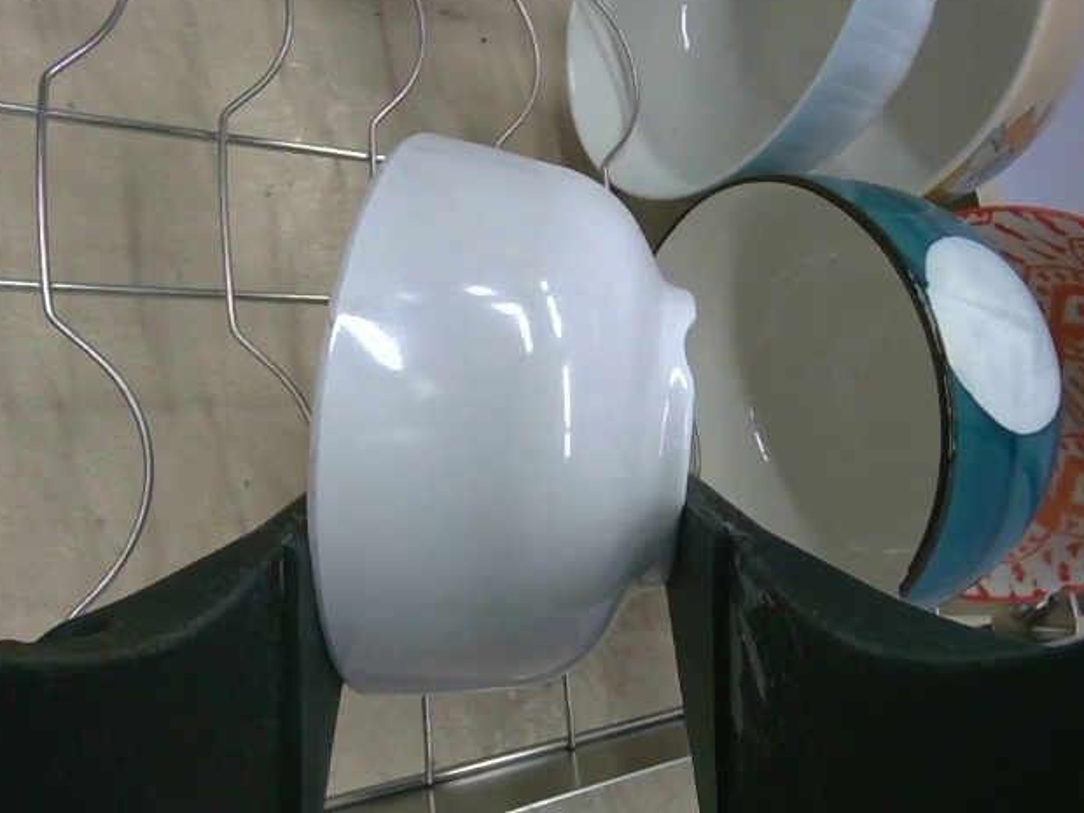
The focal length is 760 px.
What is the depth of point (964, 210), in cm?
24.0
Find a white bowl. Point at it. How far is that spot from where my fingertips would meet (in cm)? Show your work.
Where the fingertips would meet: pixel (511, 483), depth: about 15.0 cm
White bowl: pixel (502, 432), depth: about 10.2 cm
Ahead = object depth - fingertip depth = 10.2 - 15.0 = -4.8 cm
Right of the fingertips: about -0.1 cm
Down from the fingertips: about -1.2 cm
Distance = sqrt(ahead^2 + right^2 + down^2) = sqrt((-4.8)^2 + (-0.1)^2 + (-1.2)^2) = 4.9 cm
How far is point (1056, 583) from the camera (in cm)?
22.2
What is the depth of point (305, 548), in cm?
10.7
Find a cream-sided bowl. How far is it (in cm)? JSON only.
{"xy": [992, 74], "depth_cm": 21.8}
